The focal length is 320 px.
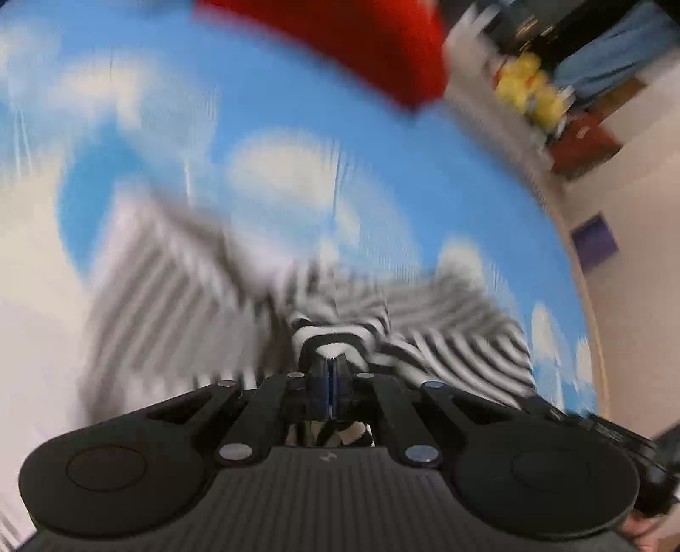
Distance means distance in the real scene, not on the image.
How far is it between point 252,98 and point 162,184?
20.5 cm

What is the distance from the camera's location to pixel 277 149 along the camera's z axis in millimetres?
346

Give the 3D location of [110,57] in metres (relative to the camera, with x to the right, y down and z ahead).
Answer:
(-0.307, -0.312, 0.263)

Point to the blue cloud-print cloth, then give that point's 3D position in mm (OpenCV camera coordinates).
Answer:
(276, 106), at (-78, -246, 384)

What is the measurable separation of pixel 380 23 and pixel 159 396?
63.1 cm

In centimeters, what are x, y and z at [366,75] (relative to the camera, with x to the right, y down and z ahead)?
(6.8, -42.5, 54.0)

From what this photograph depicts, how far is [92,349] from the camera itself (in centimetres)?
16.6

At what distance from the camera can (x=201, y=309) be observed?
0.736ft

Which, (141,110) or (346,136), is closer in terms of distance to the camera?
(141,110)

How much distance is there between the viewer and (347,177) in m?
0.393

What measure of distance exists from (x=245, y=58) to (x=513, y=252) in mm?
636

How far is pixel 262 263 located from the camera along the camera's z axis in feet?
0.888

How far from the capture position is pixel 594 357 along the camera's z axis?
0.678 meters

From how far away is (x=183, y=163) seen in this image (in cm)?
26.8

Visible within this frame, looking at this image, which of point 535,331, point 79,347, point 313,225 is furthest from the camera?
point 535,331

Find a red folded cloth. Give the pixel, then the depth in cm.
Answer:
[361,38], 46.1 cm

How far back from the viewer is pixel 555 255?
0.779 metres

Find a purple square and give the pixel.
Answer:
[595, 237]

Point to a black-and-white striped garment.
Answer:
[446, 336]

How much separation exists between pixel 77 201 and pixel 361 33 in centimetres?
54.6

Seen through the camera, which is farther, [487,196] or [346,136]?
[487,196]
